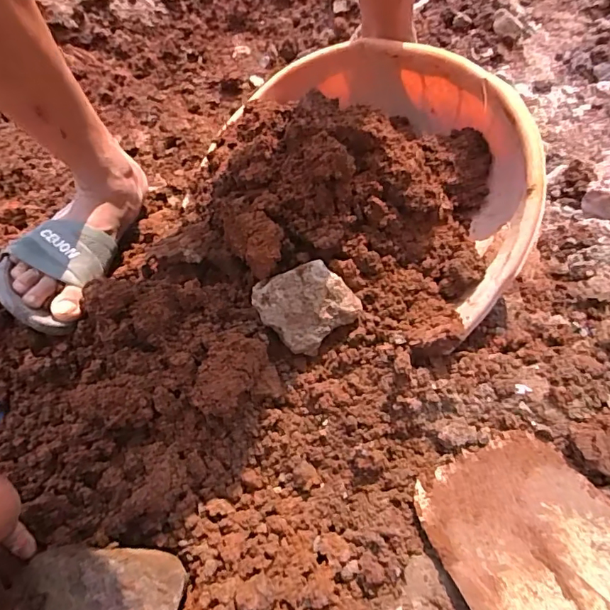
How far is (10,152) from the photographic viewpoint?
70.6 centimetres

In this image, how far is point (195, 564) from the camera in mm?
403

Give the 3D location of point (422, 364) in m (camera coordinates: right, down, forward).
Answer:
(0.116, 0.059, 0.487)

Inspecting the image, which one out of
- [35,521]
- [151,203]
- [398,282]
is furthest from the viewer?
[151,203]

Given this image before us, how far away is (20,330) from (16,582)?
236mm

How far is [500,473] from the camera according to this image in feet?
1.494

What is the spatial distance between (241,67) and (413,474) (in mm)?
788

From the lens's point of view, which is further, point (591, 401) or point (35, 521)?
point (591, 401)

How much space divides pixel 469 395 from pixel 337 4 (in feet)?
2.676

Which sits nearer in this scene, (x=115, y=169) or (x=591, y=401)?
(x=591, y=401)

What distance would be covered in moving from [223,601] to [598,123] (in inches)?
30.27

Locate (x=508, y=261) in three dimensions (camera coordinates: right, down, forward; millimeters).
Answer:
(213, -46, 516)

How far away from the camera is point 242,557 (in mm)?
413

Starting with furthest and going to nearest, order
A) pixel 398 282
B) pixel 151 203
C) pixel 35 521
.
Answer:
pixel 151 203, pixel 398 282, pixel 35 521

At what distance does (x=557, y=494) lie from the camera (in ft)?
1.428

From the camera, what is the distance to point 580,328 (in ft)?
1.774

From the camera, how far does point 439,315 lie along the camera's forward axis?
506mm

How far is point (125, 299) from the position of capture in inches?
19.92

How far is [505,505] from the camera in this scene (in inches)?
17.08

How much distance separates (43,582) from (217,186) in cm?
42.0

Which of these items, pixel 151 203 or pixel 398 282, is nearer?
pixel 398 282

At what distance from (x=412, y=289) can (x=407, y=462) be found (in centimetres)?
17.9

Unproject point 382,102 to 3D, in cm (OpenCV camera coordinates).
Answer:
(11.1, -29.0, 70.4)
